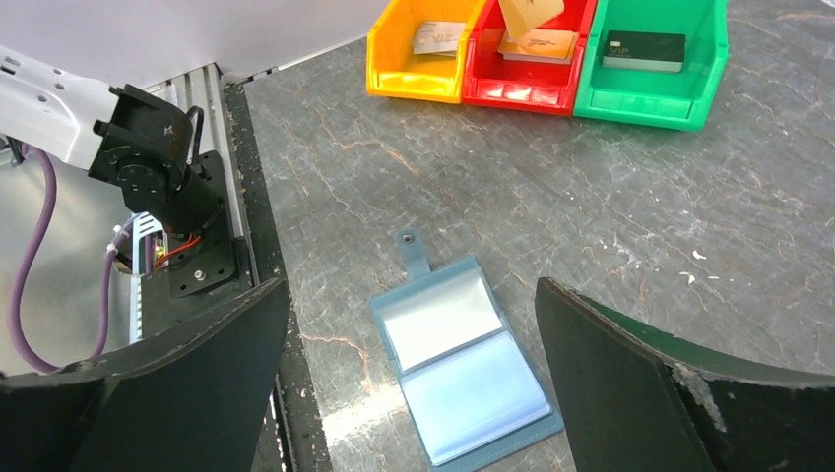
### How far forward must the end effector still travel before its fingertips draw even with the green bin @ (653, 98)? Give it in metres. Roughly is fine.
0.28 metres

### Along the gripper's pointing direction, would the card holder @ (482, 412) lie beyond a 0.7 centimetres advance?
yes

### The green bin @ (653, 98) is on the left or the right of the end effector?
right

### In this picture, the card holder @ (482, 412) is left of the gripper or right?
right

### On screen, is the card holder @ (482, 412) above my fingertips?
no

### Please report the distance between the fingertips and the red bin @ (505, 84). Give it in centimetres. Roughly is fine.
37 centimetres

